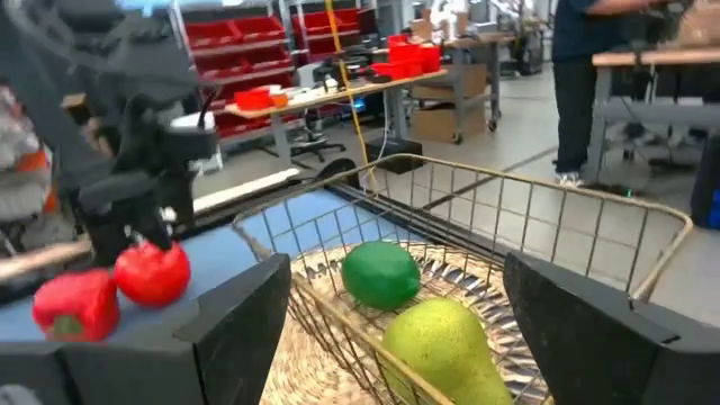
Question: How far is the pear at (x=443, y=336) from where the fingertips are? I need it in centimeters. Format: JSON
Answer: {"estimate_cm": 15.0}

